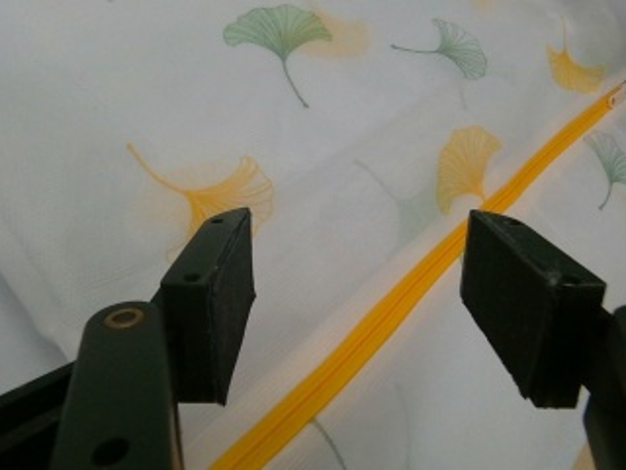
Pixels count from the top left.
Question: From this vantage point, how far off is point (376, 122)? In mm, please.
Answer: 214 millimeters.

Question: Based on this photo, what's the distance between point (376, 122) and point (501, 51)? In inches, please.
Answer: 4.6 inches.

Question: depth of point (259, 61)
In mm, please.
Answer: 204 millimeters.

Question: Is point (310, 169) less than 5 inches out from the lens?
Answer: No.

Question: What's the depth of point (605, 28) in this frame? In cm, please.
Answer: 31.6 centimeters.

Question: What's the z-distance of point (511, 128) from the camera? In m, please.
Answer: 0.245 meters.

